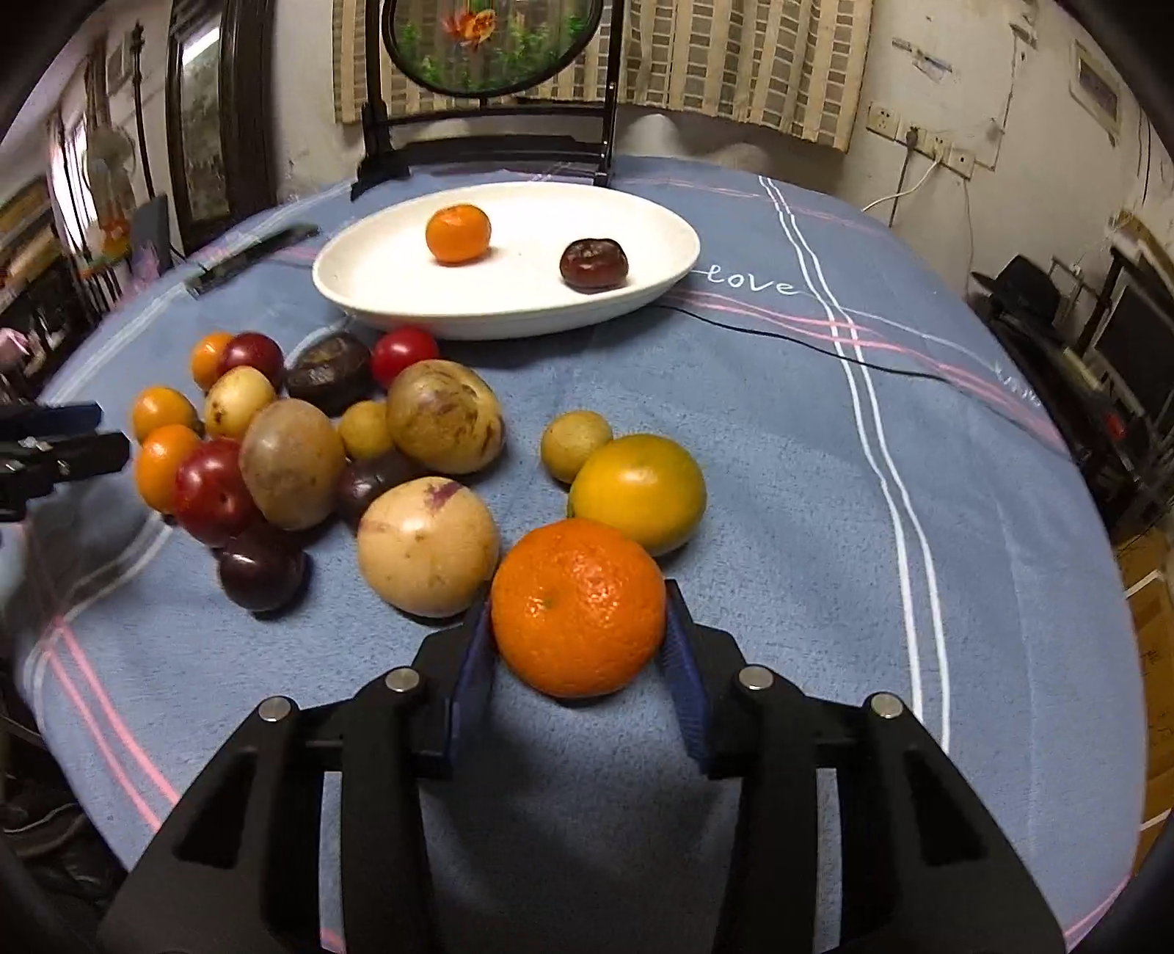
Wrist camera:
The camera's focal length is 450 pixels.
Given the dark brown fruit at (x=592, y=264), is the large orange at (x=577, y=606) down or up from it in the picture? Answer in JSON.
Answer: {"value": "down"}
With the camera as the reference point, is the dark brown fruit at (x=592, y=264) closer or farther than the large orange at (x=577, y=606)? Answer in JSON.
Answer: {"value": "farther"}
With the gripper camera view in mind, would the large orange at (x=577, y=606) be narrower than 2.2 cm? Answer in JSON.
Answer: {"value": false}
